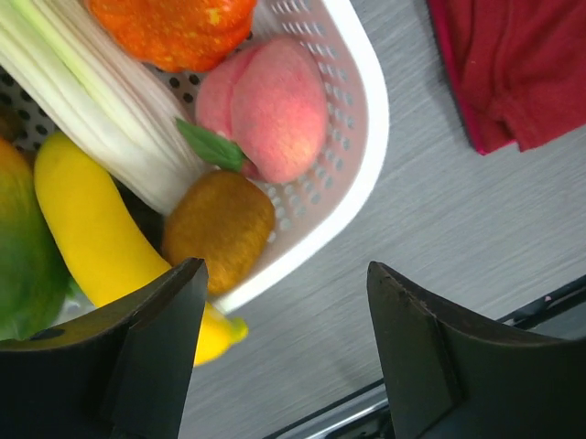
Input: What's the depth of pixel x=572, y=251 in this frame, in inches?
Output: 13.7 inches.
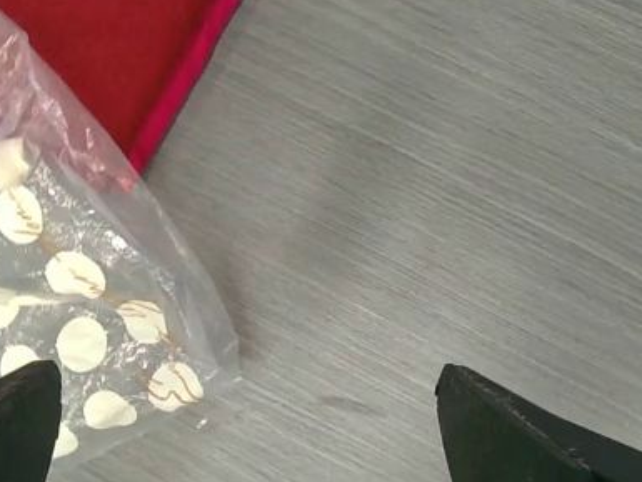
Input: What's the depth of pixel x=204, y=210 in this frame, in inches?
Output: 14.4 inches.
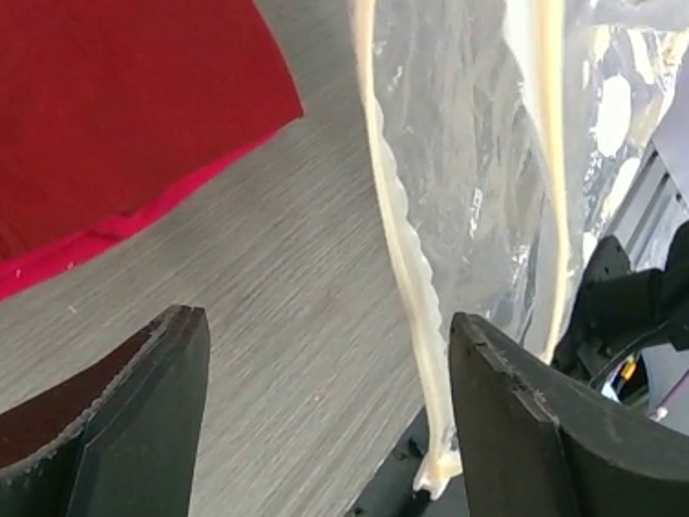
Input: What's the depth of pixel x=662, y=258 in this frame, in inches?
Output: 30.2 inches.
